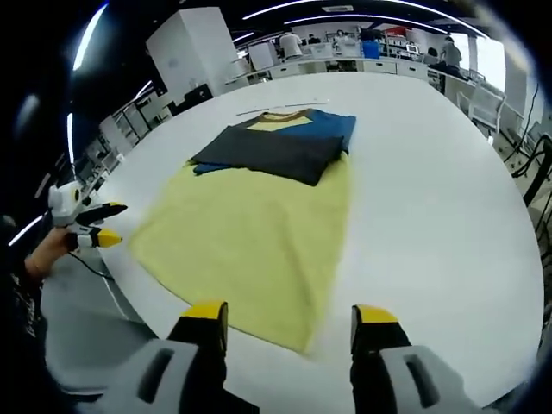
For my depth test, please say which of the point at (141, 161) and the point at (335, 103) is the farther object.
[a] the point at (141, 161)
[b] the point at (335, 103)
Answer: a
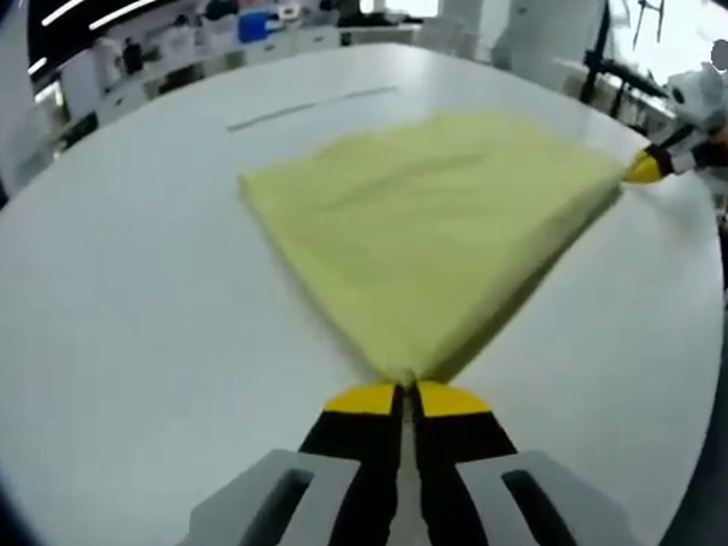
For my depth test, please say which of the point at (387, 116) and the point at (440, 392) is the farther object.
[a] the point at (440, 392)
[b] the point at (387, 116)
Answer: b
